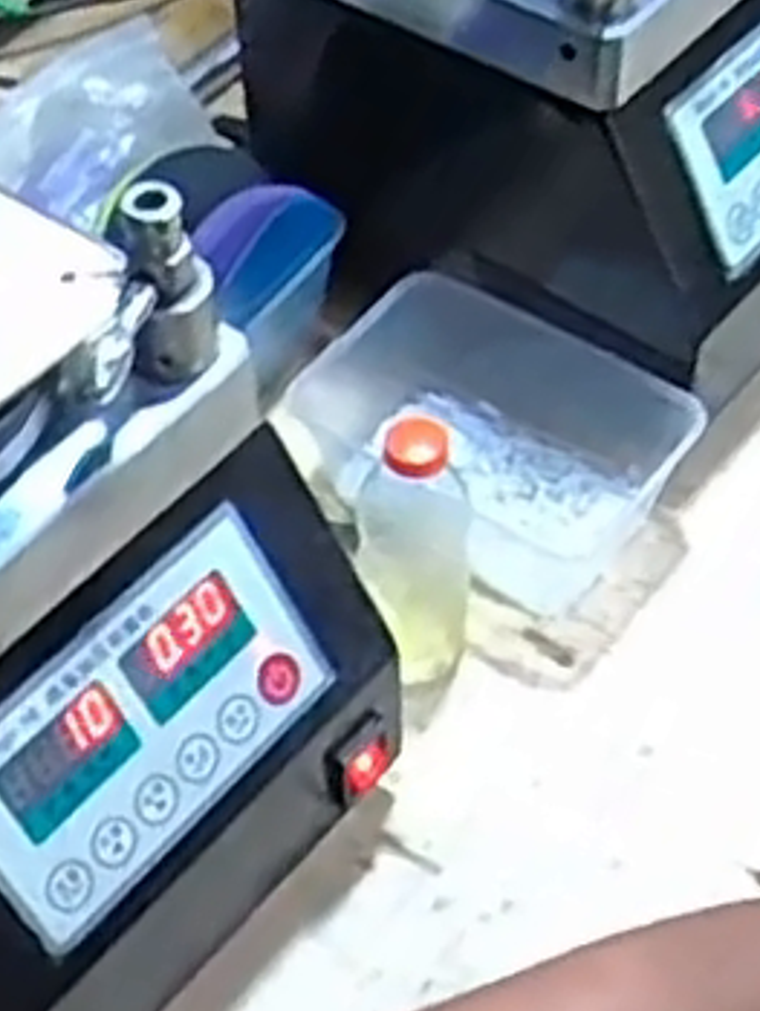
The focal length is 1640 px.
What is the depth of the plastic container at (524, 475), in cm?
80.9
